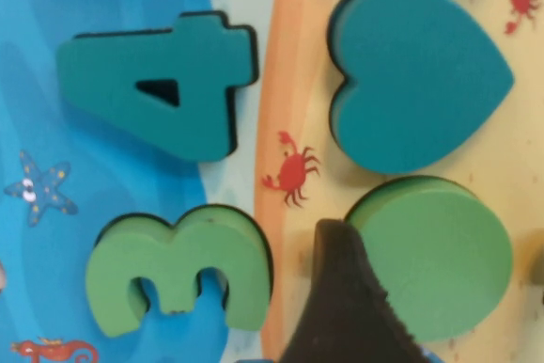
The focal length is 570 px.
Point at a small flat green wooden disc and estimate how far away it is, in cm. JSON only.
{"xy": [435, 254], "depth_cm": 11.6}
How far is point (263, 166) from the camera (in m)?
0.12
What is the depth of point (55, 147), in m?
0.12
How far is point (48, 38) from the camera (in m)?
0.12
